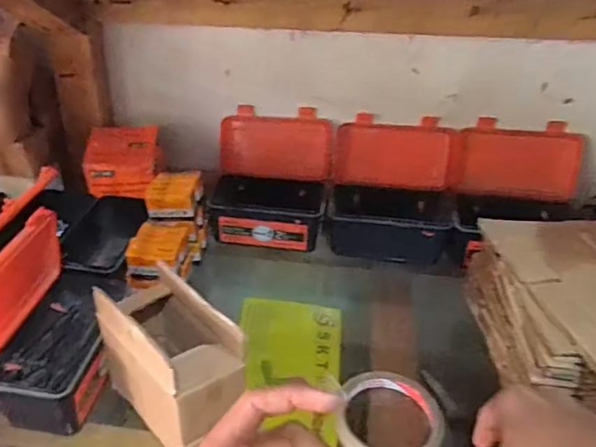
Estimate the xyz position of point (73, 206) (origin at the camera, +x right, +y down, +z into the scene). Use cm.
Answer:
(-30.3, -2.3, 72.4)

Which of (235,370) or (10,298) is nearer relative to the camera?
(235,370)

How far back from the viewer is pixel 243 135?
0.721 m

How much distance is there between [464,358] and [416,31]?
391mm

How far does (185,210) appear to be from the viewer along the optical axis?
2.028 ft

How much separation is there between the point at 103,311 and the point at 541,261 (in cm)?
37.5

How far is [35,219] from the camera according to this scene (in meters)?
0.470

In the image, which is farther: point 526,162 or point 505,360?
point 526,162

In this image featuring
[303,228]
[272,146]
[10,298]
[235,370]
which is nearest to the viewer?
[235,370]

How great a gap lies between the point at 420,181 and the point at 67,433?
49.0 cm

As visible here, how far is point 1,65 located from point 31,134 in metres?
0.089

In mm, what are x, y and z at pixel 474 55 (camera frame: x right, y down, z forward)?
(201, -191, 644)

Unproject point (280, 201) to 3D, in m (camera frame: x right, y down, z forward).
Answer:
(-0.023, -0.028, 0.709)

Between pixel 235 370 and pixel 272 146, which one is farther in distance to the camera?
pixel 272 146

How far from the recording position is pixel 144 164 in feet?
2.195

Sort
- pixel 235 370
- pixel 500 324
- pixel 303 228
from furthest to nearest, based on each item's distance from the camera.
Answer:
1. pixel 303 228
2. pixel 500 324
3. pixel 235 370

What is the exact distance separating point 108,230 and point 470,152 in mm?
462

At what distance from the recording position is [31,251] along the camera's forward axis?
471 mm

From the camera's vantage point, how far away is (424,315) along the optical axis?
2.402 ft

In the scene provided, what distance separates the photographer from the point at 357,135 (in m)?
0.706

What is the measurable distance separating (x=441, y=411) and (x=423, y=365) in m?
0.241

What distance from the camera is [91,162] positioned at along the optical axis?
0.661 metres

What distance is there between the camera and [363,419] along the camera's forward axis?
0.513 meters
